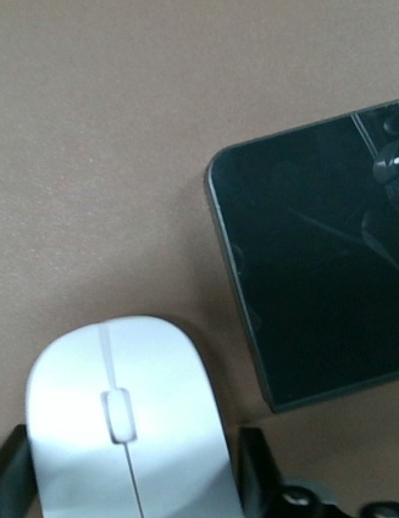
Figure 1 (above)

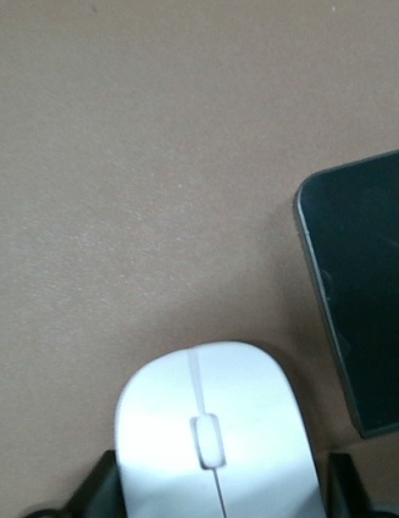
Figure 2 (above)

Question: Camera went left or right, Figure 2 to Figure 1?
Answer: right

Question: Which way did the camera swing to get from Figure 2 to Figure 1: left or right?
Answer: right

